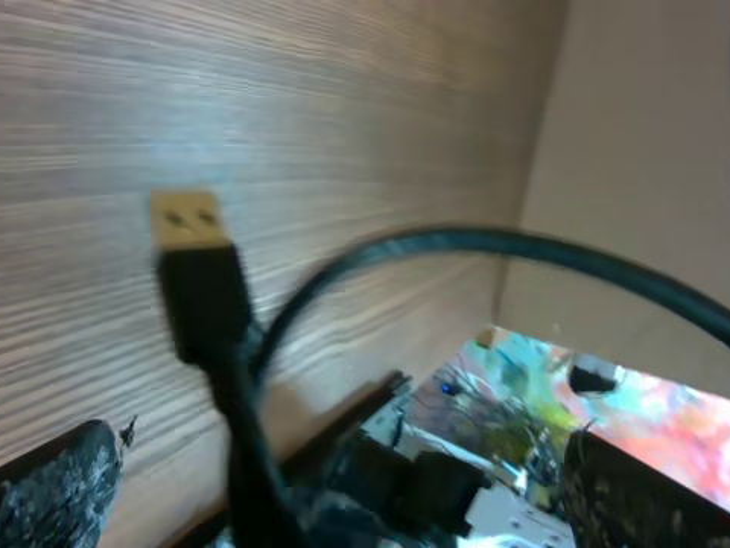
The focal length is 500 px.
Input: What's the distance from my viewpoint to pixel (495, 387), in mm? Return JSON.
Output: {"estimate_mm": 2443}
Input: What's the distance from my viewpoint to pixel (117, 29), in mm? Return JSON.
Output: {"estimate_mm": 224}
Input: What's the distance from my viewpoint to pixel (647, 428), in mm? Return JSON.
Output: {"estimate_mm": 2066}
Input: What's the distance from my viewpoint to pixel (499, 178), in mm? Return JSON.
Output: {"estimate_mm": 734}
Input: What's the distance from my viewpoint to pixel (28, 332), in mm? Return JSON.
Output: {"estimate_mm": 229}
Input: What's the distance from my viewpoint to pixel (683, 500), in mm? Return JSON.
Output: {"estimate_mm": 68}
